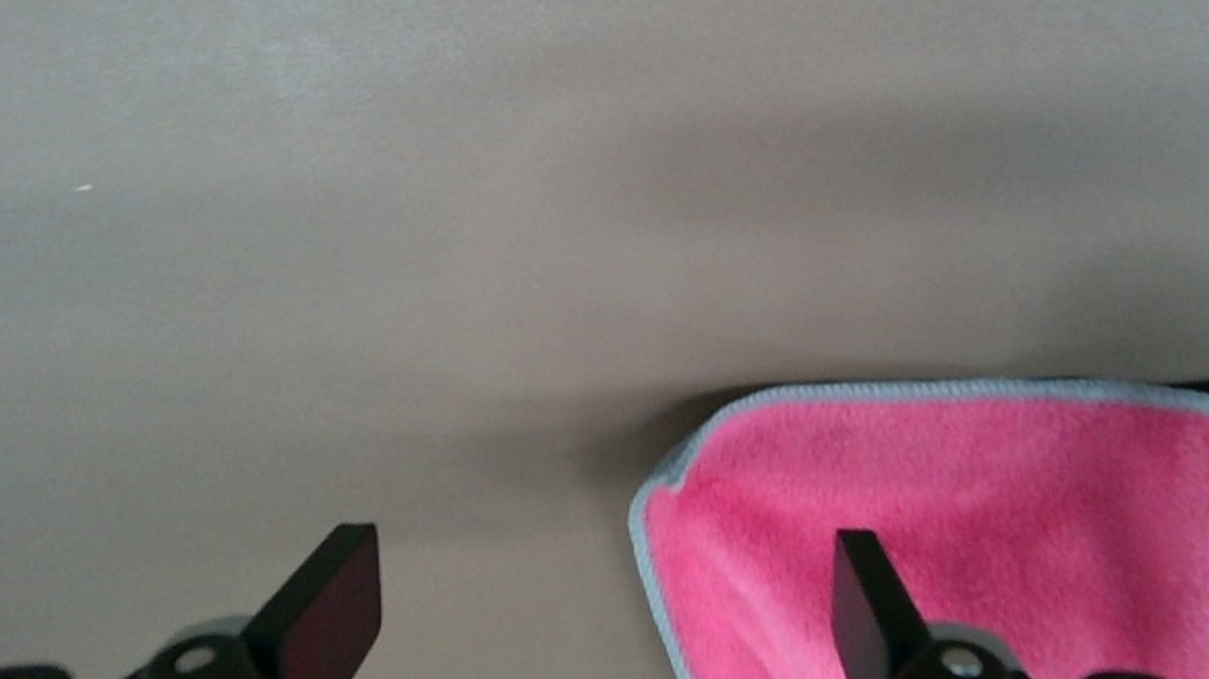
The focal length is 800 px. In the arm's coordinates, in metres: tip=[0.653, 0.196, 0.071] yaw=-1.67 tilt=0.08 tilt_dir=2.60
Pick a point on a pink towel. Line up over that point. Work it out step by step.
Pink towel: at (1102, 522)
Spot straight below the gripper: (637, 411)
Error right in the image: about 0.134 m
Error up in the image: about -0.029 m
Image right, in the arm's axes = (cos(yaw), sin(yaw)) = (cos(-1.67), sin(-1.67)) = (-0.099, -0.995)
Image up, in the arm's axes = (-sin(yaw), cos(yaw)) = (0.995, -0.099)
Move = error right * image right + error up * image up = 0.134 * (-0.099, -0.995) + (-0.029) * (0.995, -0.099) = (-0.042, -0.130) m
New position = tip + move = (0.653, 0.196) + (-0.042, -0.130) = (0.611, 0.066) m
Length of the move = sqrt((-0.042)^2 + (-0.130)^2) = 0.137 m
Lined up before moving (within 0.02 m)? 0.137 >= 0.02, so no
